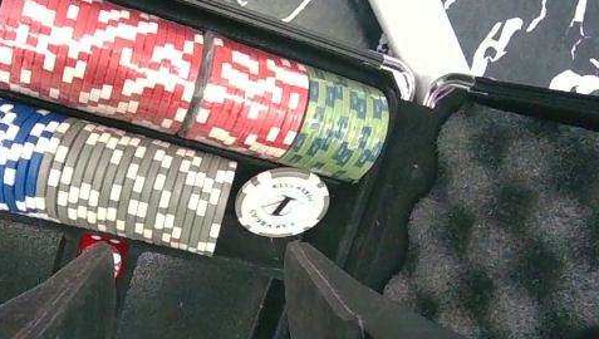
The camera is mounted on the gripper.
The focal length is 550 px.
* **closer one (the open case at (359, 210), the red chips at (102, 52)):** red chips
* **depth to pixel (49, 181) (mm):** 176
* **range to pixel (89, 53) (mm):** 171
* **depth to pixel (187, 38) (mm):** 187
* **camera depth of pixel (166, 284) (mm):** 240
